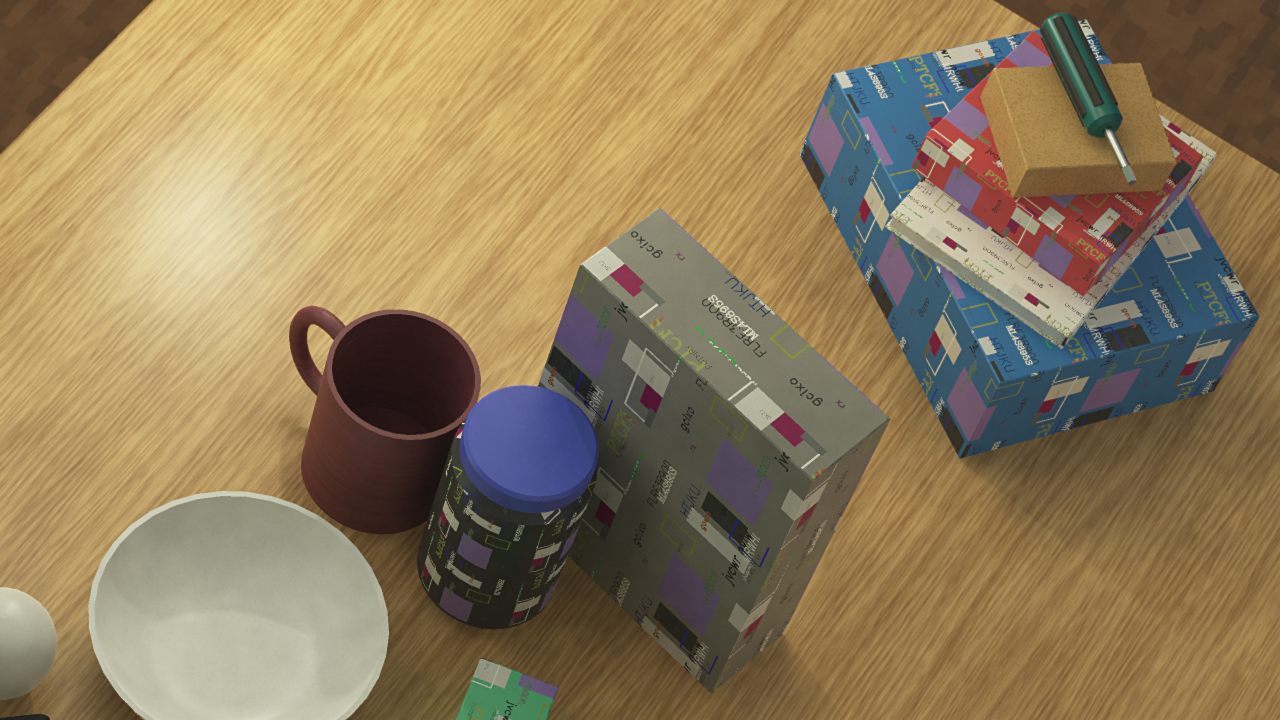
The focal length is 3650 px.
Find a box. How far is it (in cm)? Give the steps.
Position in the image: (703, 446)
Endpoints: (557, 332), (815, 569)
Size in pixels = √((815 - 557)² + (569 - 332)²) = 350 px
Real size ≈ 18.6 cm
Distance = focal length · real size / size in pixels = 3650 · 18.6 / 350 = 194.0 cm
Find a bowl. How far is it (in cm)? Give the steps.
Position in the image: (237, 613)
Endpoints: (89, 605), (385, 605)
Size in pixels = 385 - 89 = 296 px
Real size ≈ 15.2 cm
Distance = focal length · real size / size in pixels = 3650 · 15.2 / 296 = 187.4 cm
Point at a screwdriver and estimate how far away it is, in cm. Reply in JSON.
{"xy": [1084, 82], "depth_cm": 201.6}
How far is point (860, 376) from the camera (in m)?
2.085
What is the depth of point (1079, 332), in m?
2.035
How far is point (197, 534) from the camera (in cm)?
190.9
